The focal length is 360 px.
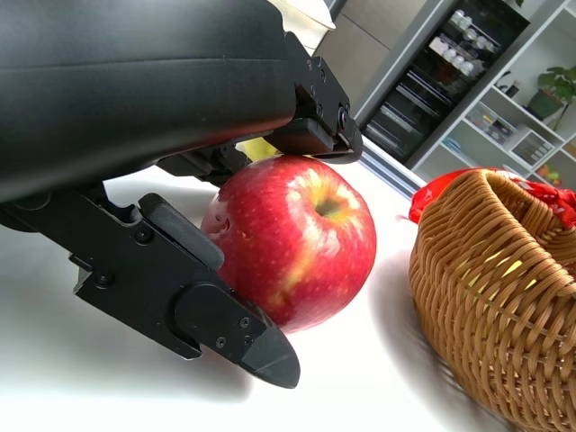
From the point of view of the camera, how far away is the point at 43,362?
4.67 inches

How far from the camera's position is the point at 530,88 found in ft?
9.324

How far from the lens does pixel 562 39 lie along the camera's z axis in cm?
270.5

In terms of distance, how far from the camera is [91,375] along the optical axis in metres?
0.123

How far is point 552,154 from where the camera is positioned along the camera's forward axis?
2953 mm

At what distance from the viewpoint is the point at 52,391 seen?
11.4cm

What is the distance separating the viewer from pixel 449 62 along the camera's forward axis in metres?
2.552

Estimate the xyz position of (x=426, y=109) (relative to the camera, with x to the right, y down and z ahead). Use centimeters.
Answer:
(98.6, -79.1, 262.9)

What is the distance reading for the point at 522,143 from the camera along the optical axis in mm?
2983

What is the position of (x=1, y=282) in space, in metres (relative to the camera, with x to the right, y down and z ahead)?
(-0.107, 0.024, 0.129)

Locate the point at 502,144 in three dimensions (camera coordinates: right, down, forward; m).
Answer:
(1.778, -0.608, 2.999)

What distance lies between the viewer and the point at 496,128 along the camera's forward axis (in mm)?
2941

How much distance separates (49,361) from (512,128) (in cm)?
348.6

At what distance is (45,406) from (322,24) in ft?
1.062
